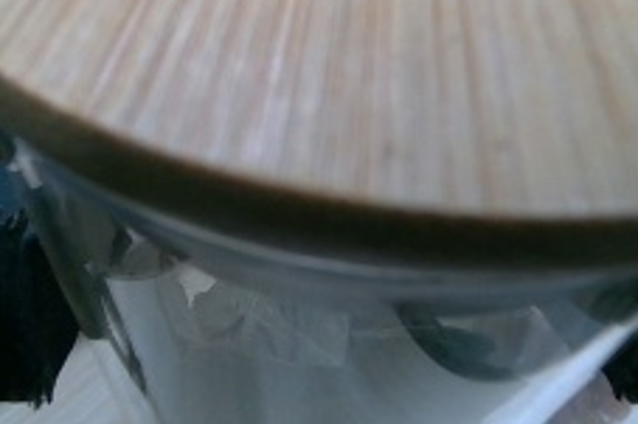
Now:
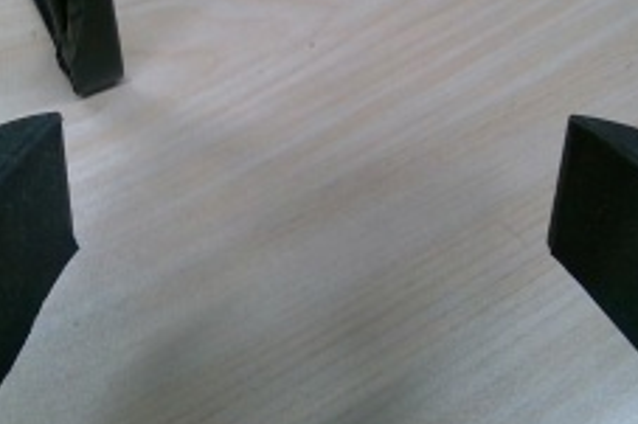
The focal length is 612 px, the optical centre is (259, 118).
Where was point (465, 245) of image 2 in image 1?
out of view
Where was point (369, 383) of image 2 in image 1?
out of view
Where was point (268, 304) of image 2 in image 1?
out of view
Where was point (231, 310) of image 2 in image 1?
out of view
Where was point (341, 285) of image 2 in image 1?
out of view
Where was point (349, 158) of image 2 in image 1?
out of view
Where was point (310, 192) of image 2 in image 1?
out of view
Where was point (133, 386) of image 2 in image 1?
out of view
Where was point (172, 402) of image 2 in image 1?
out of view
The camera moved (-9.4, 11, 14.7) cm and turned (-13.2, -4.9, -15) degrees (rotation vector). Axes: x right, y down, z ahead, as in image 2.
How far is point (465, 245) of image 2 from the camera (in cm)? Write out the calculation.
Match in image 1: out of view, so can't triangulate
Depth ≈ 13.9 cm
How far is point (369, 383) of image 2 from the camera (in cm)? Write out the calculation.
Match in image 1: out of view, so can't triangulate
Depth ≈ 12.1 cm
